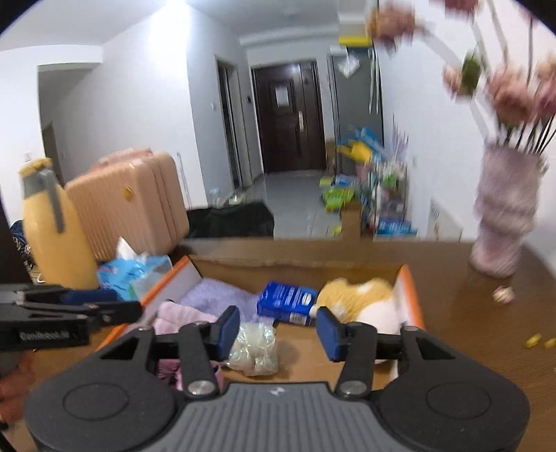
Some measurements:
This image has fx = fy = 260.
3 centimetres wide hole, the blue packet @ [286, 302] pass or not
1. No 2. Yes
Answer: 1.
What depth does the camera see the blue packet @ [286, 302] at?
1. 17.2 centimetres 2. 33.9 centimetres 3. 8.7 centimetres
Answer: 2.
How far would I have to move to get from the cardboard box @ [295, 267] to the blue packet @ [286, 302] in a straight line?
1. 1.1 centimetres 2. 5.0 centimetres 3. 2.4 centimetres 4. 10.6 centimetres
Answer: 2.
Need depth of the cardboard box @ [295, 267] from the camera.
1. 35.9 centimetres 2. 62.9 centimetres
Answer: 1.
